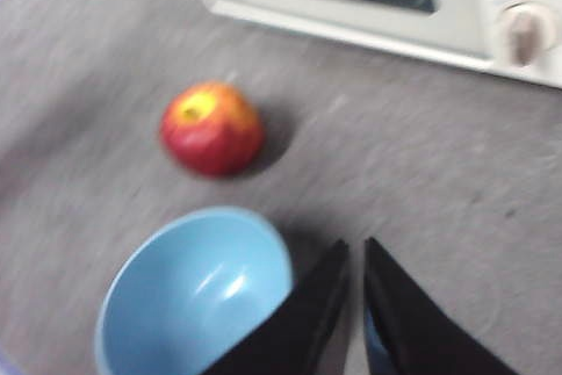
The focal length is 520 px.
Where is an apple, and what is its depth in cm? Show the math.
Location: (211, 131)
Opposite edges: (178, 96), (246, 165)
Apparent size = √((246 − 178)² + (165 − 96)²) = 97 px
Physical size ≈ 7.3 cm
Depth = focal length × physical size ÷ apparent size = 520 × 7.3 ÷ 97 = 39.1 cm
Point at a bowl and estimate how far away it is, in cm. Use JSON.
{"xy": [209, 276], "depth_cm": 35.5}
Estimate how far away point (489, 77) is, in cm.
40.7
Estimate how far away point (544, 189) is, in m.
0.339
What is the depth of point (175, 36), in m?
0.564
